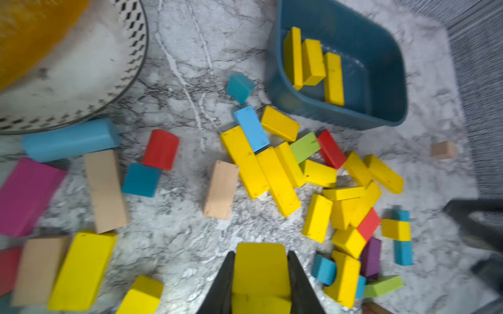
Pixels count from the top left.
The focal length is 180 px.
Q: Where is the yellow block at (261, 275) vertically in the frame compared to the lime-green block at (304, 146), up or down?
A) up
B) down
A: B
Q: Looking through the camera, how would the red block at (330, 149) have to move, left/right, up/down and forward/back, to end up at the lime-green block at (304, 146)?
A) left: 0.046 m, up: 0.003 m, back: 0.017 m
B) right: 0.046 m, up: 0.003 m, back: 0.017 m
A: A
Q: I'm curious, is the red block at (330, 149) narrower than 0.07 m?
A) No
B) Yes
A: B
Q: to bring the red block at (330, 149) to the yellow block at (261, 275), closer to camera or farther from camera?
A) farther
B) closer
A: B
